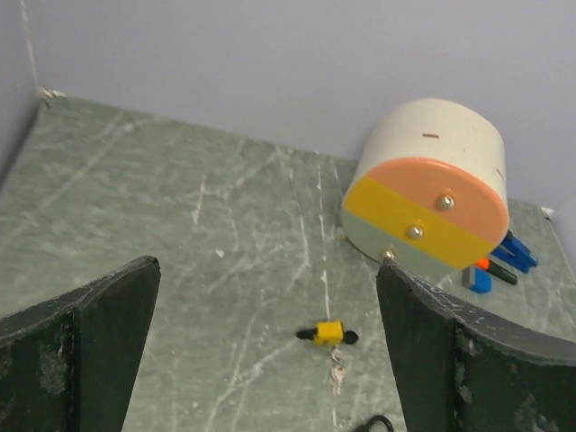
**Question:** Which object lies further away from the lens, the spot at pixel column 62, row 355 or the spot at pixel column 230, row 171?
**Answer:** The spot at pixel column 230, row 171

**Question:** Determine whether the spot at pixel column 151, row 230 is located at a distance greater than 30 cm from the camera.
**Answer:** Yep

**Question:** How far off is the spot at pixel column 30, row 200 from whoever took this picture (centimetres)?
**Answer:** 56.5 cm

**Question:** How far does the spot at pixel column 40, row 333 lie from the point of view of this shot (centimetres)?
**Answer:** 7.6 cm

**Question:** How far back from the lens is the spot at pixel column 522, row 355 (centimetres)?
**Answer:** 6.0 cm

**Question:** what depth is the spot at pixel column 533, row 313 at
Use centimetres.
**Answer:** 76.4 cm

**Question:** How far from the spot at pixel column 62, row 355 is the spot at pixel column 30, row 200 (centimetres)?
**Answer:** 58.7 cm

